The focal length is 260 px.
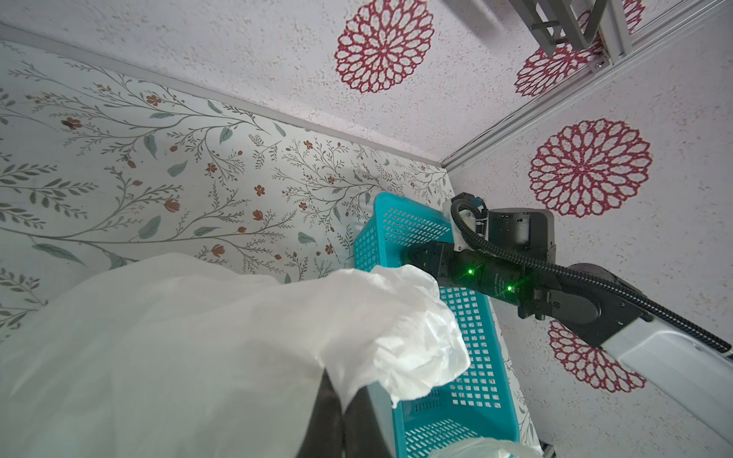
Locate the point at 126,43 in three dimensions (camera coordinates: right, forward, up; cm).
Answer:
(-28.9, 33.6, 22.6)

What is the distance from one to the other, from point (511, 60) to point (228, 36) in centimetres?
53.2

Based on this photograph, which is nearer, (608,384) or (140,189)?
(140,189)

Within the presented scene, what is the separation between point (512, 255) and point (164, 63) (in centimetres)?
53.2

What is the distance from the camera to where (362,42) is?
420 mm

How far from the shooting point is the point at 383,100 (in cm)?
54.5

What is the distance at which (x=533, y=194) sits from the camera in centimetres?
67.6

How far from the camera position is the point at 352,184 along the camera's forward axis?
1.678ft

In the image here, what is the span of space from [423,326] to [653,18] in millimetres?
784

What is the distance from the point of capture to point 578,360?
0.591 metres

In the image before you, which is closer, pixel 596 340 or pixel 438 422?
pixel 596 340

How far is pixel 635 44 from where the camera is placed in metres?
0.514

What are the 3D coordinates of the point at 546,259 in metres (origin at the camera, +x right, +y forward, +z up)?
(0.231, 0.298, -0.035)

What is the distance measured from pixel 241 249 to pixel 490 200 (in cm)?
71.2

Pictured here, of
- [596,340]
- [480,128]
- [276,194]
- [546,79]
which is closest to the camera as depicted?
[596,340]

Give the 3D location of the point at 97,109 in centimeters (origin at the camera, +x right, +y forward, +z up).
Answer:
(-29.2, 29.9, 12.9)

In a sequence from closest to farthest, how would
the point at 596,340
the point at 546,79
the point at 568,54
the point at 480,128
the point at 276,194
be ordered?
the point at 596,340 < the point at 276,194 < the point at 568,54 < the point at 546,79 < the point at 480,128

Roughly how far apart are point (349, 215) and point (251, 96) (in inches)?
10.26

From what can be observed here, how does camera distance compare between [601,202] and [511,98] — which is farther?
[511,98]

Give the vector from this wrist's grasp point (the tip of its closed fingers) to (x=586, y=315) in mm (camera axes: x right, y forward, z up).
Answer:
(248, 172, -34)

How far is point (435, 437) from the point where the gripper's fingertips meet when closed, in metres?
0.376

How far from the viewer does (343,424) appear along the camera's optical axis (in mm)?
70

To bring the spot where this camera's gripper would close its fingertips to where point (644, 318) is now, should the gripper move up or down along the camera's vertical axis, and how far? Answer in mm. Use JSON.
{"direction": "down", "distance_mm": 30}

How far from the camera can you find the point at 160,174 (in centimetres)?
31.5

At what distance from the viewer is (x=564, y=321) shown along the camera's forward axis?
28.4 centimetres

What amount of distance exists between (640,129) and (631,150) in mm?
39

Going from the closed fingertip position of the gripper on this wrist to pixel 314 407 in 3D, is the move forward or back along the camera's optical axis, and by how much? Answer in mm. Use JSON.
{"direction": "back", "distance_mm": 22}
